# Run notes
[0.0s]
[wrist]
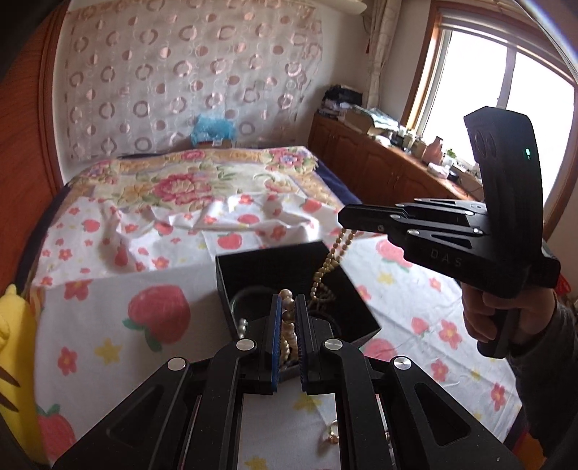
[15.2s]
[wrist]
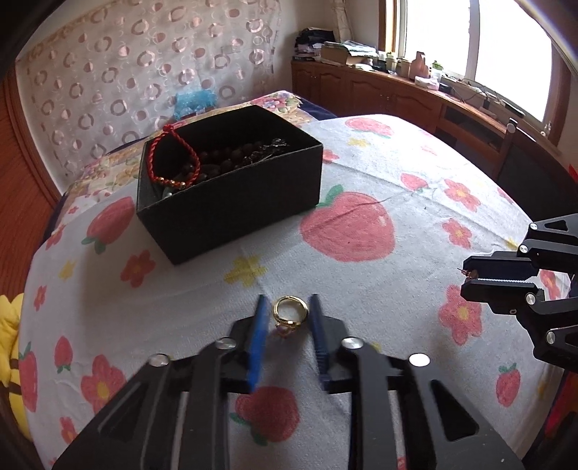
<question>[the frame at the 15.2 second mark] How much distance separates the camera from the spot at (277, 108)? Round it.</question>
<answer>Roughly 1.1 m from the viewpoint.</answer>
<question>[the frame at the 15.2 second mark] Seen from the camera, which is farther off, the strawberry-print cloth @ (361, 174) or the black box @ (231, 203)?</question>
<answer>The more distant is the strawberry-print cloth.</answer>
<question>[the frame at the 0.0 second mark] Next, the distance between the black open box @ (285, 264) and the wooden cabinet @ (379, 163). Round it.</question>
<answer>1.5 m or so.</answer>
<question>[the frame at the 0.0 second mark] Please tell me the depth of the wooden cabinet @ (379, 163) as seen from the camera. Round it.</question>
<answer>1.4 m from the camera.</answer>
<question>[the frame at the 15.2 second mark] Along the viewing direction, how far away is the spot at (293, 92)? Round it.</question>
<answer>About 1.9 m from the camera.</answer>
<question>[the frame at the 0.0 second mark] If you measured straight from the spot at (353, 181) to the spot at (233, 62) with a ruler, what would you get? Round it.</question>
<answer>Looks like 1.4 m.</answer>
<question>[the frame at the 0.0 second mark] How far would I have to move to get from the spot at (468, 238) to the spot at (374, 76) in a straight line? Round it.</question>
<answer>It's about 2.2 m.</answer>
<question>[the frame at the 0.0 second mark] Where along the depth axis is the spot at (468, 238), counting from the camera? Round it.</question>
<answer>0.1 m, roughly.</answer>
